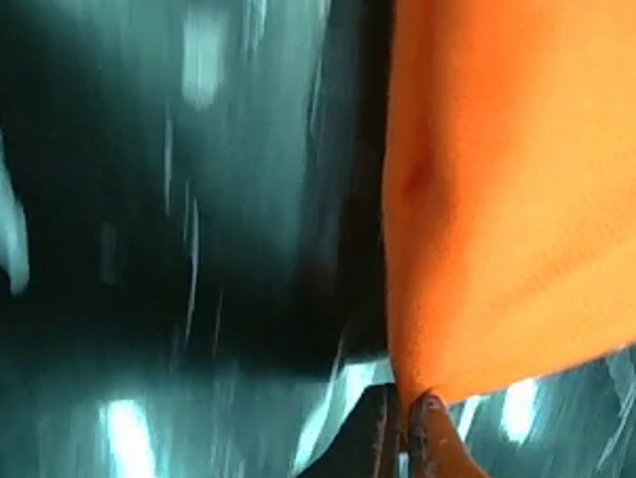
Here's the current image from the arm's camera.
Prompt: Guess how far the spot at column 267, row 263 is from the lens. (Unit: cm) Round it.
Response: 13

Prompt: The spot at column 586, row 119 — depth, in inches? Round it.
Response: 5

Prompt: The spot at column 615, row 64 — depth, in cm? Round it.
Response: 14

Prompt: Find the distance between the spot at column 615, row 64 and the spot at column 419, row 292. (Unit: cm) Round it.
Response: 5

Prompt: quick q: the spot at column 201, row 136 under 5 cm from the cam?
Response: No

